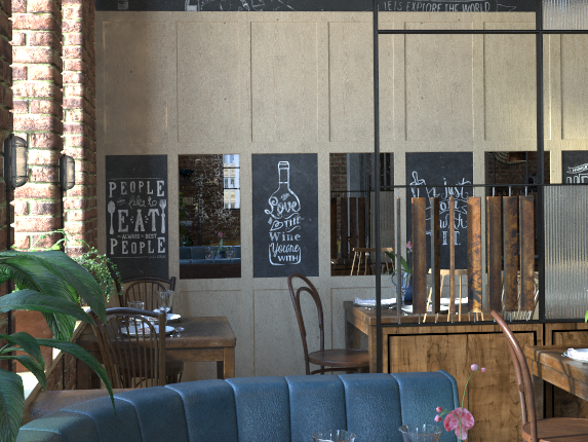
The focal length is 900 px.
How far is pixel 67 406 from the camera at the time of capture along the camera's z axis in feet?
8.58

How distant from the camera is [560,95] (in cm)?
583

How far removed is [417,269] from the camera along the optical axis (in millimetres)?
3939

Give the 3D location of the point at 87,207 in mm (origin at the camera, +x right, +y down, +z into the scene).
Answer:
(-1116, -75, 4833)

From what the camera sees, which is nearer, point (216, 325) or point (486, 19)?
point (216, 325)

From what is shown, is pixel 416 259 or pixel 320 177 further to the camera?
pixel 320 177

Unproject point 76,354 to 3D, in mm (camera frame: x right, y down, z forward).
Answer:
(-505, 309, 2084)

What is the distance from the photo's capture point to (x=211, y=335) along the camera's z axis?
14.2 ft

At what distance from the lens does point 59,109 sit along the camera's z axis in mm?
3619

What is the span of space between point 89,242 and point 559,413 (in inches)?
101

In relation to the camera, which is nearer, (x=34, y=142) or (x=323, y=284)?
(x=34, y=142)

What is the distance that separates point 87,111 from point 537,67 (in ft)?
7.74

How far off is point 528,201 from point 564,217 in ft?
0.60

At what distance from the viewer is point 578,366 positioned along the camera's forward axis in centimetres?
353

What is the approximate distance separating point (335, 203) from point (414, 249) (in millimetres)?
1765

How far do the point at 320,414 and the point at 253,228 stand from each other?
291cm

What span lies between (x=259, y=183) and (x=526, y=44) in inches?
75.4

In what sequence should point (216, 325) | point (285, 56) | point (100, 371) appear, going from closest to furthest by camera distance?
point (100, 371) < point (216, 325) < point (285, 56)

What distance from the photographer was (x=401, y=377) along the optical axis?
113 inches

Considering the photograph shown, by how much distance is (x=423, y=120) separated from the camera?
5.73 meters

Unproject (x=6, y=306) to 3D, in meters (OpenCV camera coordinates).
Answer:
(-0.61, 0.18, 1.89)

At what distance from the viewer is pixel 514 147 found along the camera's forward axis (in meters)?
5.80

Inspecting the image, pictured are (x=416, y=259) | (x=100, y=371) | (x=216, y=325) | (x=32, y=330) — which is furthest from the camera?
(x=216, y=325)
